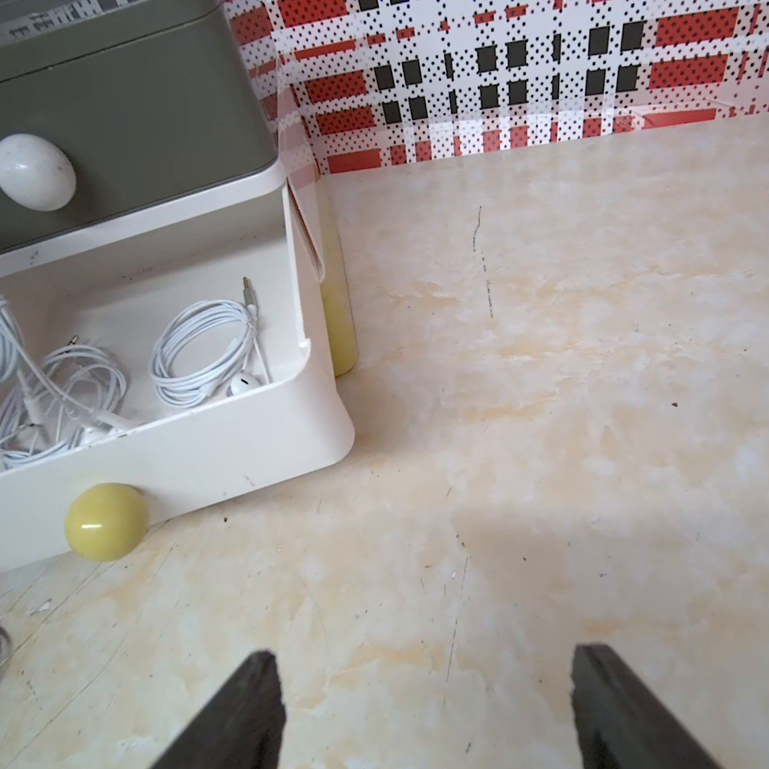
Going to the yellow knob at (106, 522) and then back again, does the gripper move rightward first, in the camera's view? no
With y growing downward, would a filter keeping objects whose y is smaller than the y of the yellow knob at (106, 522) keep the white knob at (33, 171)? yes
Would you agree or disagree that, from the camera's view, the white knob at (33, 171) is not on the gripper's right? agree
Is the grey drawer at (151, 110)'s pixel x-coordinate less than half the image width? yes
